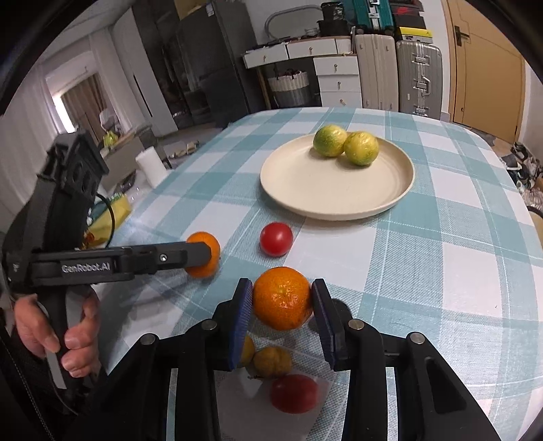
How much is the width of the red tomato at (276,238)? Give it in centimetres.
Approximately 3.2 cm.
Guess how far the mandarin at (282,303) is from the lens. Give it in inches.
I'd estimate 4.7 in.
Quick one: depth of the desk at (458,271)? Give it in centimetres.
Looks like 14.8 cm.
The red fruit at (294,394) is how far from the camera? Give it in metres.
0.103 m.
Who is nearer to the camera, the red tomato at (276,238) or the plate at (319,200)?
It's the red tomato.
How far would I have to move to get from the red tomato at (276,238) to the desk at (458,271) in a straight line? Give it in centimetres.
Close to 18.8 cm.
